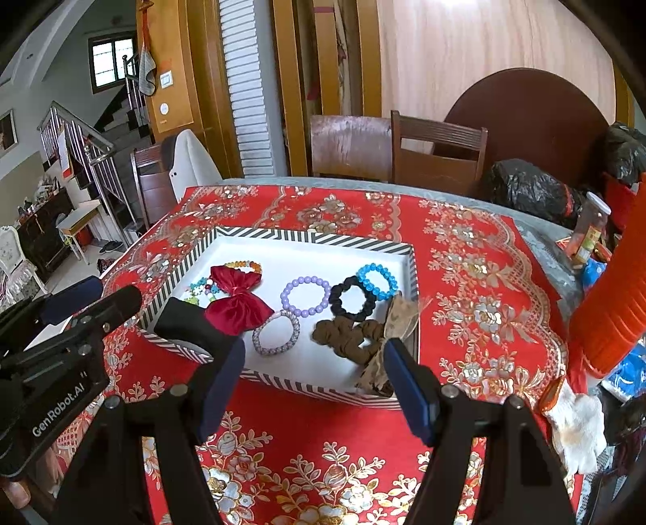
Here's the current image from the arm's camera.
the point at (363, 438) distance from lens: 19.3 cm
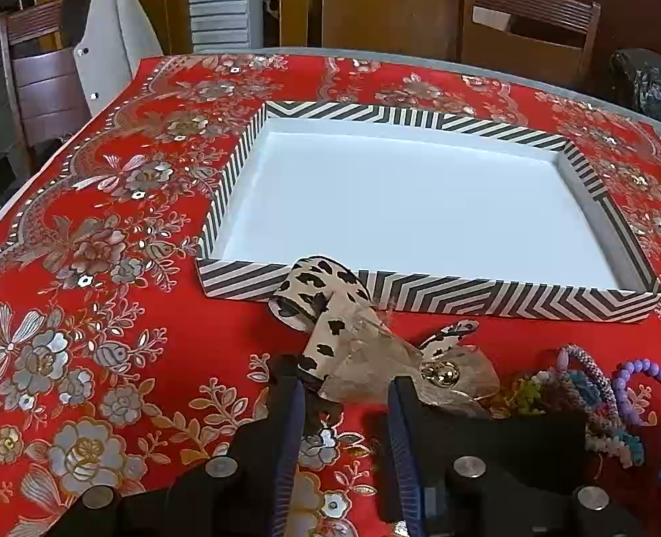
the point at (454, 418) distance from lens: 18.5 cm
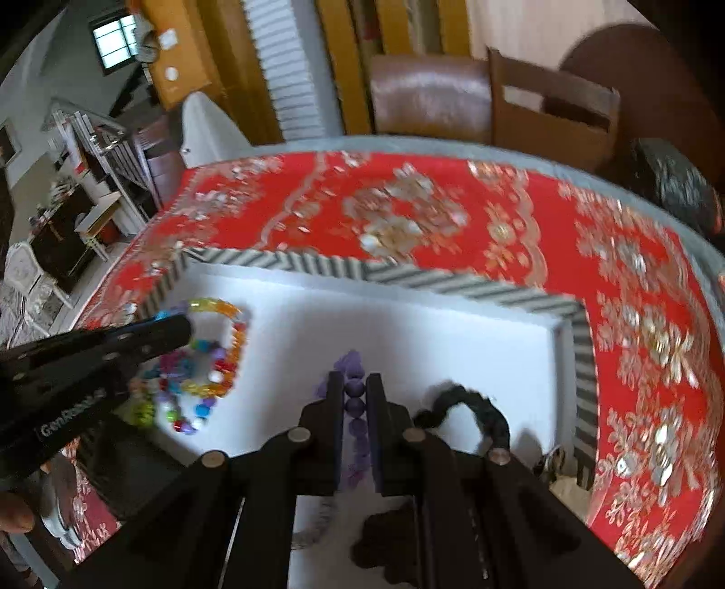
the point at (404, 139) distance from lens: 37.3 cm
